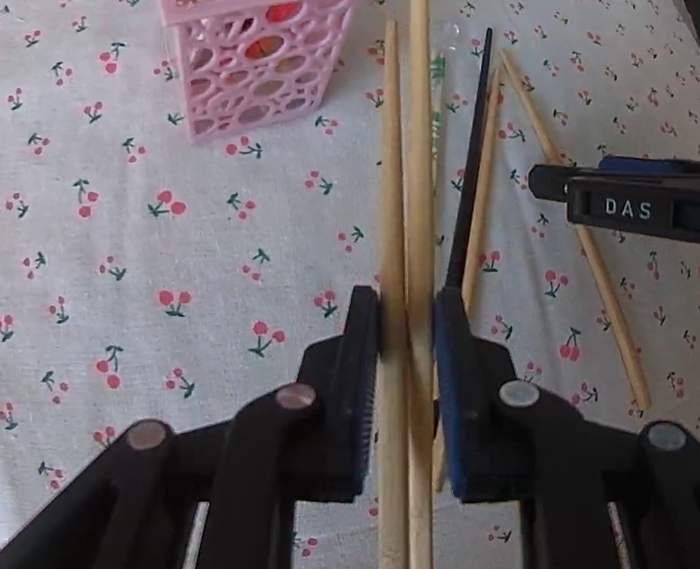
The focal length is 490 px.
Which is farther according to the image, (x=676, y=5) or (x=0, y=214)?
(x=676, y=5)

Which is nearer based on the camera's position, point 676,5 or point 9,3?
point 9,3

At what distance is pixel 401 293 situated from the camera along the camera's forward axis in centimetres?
12.5

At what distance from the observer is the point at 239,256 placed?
0.697 ft

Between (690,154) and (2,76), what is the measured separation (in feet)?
1.500

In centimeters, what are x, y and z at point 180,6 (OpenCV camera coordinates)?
(-5.4, -8.1, 12.4)

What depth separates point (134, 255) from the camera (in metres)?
0.202

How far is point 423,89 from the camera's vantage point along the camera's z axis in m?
0.134

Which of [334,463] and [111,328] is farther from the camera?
[111,328]

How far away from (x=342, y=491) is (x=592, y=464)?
0.039 meters

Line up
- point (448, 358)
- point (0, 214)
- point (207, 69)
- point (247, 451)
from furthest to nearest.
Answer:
point (0, 214) > point (207, 69) > point (448, 358) > point (247, 451)

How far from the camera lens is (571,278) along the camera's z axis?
245 millimetres

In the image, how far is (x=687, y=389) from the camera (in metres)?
0.245

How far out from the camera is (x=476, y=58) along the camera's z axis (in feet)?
0.876

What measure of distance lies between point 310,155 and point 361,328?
14.5 cm

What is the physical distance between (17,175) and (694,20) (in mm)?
300

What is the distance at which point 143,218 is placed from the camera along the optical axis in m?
0.205

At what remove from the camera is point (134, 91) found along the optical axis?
8.43 inches

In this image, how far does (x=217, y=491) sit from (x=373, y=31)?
25.9 centimetres

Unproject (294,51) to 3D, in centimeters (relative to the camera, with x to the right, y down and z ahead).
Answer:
(-2.3, -8.9, 17.2)

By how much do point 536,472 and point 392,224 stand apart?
0.078 metres

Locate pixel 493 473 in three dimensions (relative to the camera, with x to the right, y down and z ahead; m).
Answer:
(0.022, 0.032, 0.073)

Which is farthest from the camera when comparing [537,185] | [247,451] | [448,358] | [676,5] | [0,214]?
[676,5]
